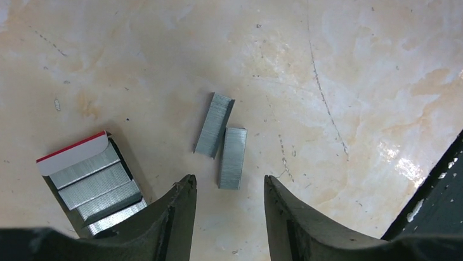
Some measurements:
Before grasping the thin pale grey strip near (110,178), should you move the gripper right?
no
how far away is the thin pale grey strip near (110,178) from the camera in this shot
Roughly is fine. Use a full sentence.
From the look of it, the thin pale grey strip near (110,178) is 15 cm from the camera.
